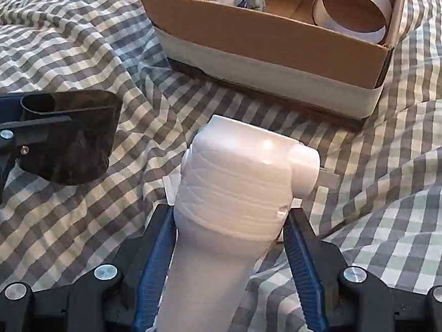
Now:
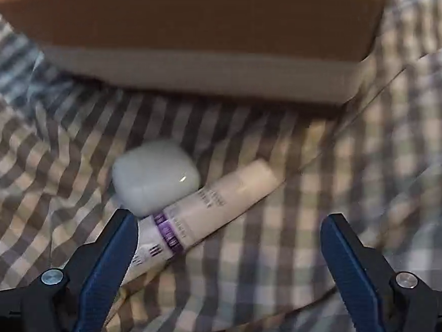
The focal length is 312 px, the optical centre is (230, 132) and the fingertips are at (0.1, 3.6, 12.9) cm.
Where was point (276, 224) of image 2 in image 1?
[304, 184]
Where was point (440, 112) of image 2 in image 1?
[424, 136]
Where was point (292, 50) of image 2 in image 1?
[334, 75]
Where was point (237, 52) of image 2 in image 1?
[302, 70]
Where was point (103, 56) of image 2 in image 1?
[207, 53]
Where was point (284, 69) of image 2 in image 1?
[327, 87]
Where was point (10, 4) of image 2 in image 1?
[150, 1]
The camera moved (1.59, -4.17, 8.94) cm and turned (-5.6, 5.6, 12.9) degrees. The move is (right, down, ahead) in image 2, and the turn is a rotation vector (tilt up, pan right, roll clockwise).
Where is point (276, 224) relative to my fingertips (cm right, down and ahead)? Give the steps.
In image 1: (304, 184)
Lens distortion: small
Corrected for the turn = (304, 184) rotated by (5.6, -5.6, -12.9) degrees = (278, 139)
Shift in y = 139 − 224 = -85 px
Pixels from centre = 139 − 132 = 7 px
Depth = (focal length × move down − pixels from centre × move ahead) ÷ shift = (312 × (-4.17) − 7 × 8.94) ÷ (-85) = (-1301.04 − 62.58) ÷ (-85) = -1363.62 ÷ (-85) = 16.0 cm
Right of the camera ≈ 2.5 cm
Down from the camera ≈ 4.9 cm
From the fingertips = (right, down, depth) − fingertips = (2.5, 4.9, 16.0) − (0.1, 3.6, 12.9) = (2.4, 1.3, 3.1) cm
Would the fingertips close on that exact spot? no
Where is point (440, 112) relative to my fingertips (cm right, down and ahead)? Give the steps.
In image 1: (424, 136)
Lens distortion: large, but it has little effect on this depth
Corrected for the turn = (424, 136) rotated by (5.6, -5.6, -12.9) degrees = (379, 68)
Shift in x = 379 − 440 = -61 px
Pixels from centre = 379 − 230 = 149 px
Depth = (focal length × move right − pixels from centre × move ahead) ÷ shift = (312 × 1.59 − 149 × 8.94) ÷ (-61) = (496.08 − 1332.06) ÷ (-61) = -835.98 ÷ (-61) = 13.7 cm
Right of the camera ≈ 11.1 cm
Down from the camera ≈ -1.1 cm
From the fingertips = (right, down, depth) − fingertips = (11.1, -1.1, 13.7) − (0.1, 3.6, 12.9) = (11.0, -4.7, 0.8) cm
Would the fingertips close on that exact spot? no
